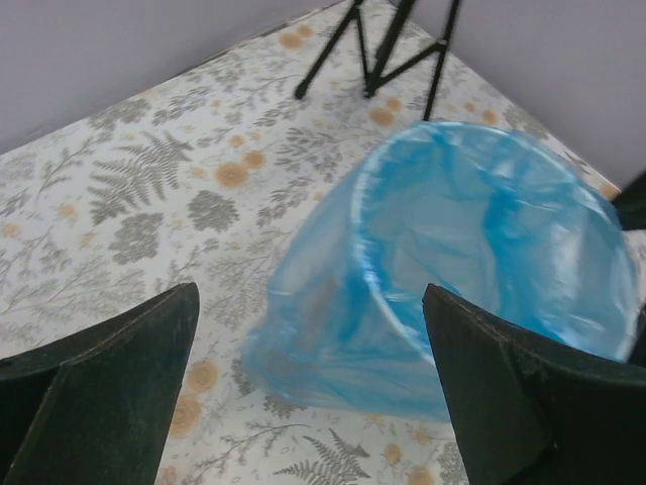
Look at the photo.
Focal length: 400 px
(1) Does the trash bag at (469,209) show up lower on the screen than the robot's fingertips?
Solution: no
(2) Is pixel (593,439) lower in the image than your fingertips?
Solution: yes
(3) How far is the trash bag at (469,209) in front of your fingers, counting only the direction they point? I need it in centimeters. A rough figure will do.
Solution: 13
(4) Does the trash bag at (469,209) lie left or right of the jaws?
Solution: right
